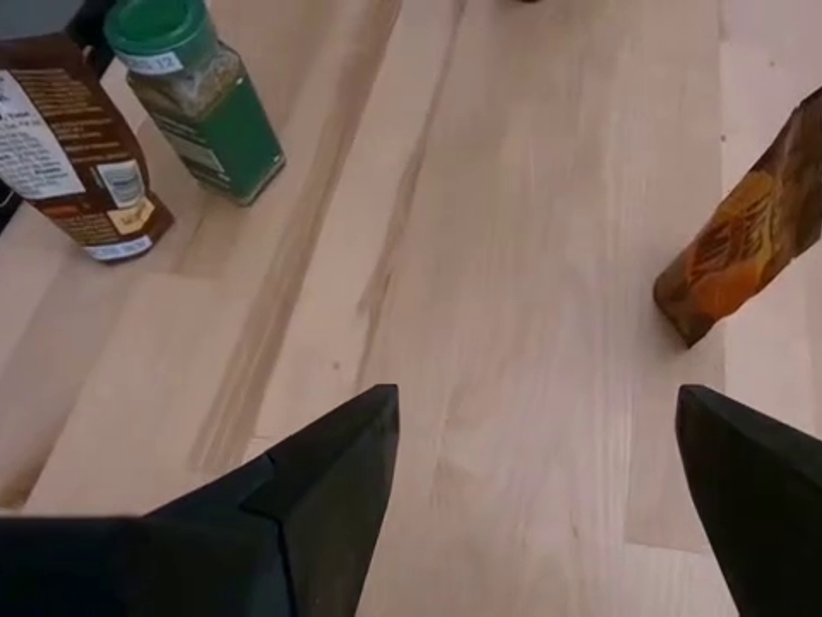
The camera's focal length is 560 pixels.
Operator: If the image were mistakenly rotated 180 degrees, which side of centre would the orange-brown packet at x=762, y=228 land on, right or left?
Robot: left
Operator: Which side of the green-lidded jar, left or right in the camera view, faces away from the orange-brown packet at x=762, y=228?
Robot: left
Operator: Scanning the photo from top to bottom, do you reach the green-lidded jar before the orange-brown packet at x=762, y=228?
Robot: yes
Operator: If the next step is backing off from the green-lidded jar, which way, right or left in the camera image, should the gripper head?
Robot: right
